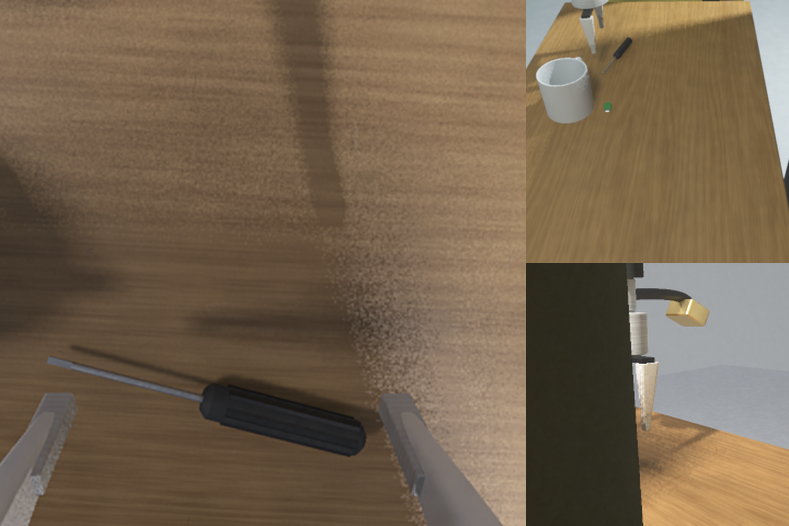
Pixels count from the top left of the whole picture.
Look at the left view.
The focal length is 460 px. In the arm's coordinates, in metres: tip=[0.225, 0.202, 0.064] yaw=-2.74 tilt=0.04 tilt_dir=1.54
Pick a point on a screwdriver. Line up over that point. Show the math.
Screwdriver: pixel (256, 412)
Spot straight below the gripper: (229, 321)
Offset right in the picture ≈ 0.012 m
Offset up in the picture ≈ -0.038 m
Picture right, in the arm's axes = (cos(yaw), sin(yaw)) = (cos(-2.74), sin(-2.74)) = (-0.920, -0.391)
Picture up, in the arm's axes = (-sin(yaw), cos(yaw)) = (0.391, -0.920)
Move = offset right * picture right + offset up * picture up = 0.012 * (-0.920, -0.391) + (-0.038) * (0.391, -0.920) = (-0.026, 0.030) m
Target = tip + move = (0.225, 0.202) + (-0.026, 0.030) = (0.199, 0.232) m
Distance to move = sqrt((-0.026)^2 + 0.030^2) = 0.040 m
Lined up before moving (within 0.02 m)? 0.040 >= 0.02, so no
